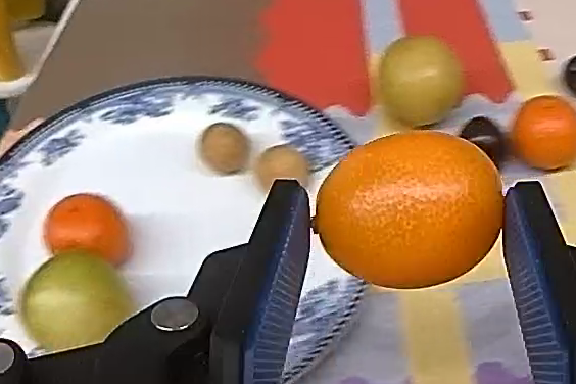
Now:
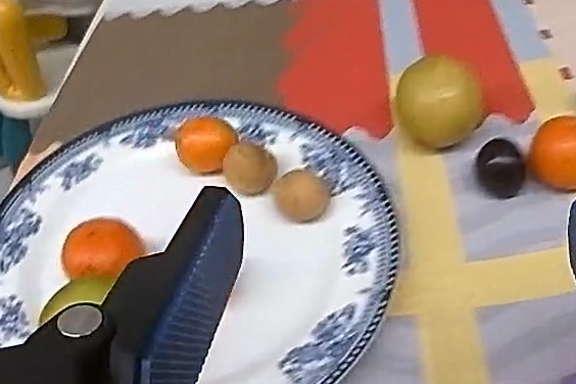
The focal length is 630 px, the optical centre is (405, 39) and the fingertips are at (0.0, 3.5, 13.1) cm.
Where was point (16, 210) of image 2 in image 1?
out of view
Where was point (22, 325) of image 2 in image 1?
[4, 302]
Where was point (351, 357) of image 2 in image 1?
[334, 333]
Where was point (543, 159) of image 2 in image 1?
[524, 138]
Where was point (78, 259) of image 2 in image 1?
[60, 235]
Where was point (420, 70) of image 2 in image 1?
[400, 50]
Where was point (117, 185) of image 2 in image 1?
[98, 160]
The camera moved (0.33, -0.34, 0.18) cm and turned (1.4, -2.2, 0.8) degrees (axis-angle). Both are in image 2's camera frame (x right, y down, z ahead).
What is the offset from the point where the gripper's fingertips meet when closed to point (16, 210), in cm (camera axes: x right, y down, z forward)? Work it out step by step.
Same point in image 1: out of view, so can't triangulate
Depth by eye ≈ 28.4 cm
Right of the camera ≈ -21.0 cm
Down from the camera ≈ 9.3 cm
Offset = (right, down, depth) − fingertips = (-21.0, 9.3, 28.4) − (0.0, 3.5, 13.1) = (-21.0, 5.8, 15.3) cm
Between the fingers? no
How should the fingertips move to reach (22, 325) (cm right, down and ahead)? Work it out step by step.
Same point in image 1: (4, 302)
Lens distortion: too large to triangulate
Depth by eye ≈ 22.7 cm
Right of the camera ≈ -17.5 cm
Down from the camera ≈ 13.1 cm
Offset = (right, down, depth) − fingertips = (-17.5, 13.1, 22.7) − (0.0, 3.5, 13.1) = (-17.5, 9.6, 9.6) cm
Between the fingers? no
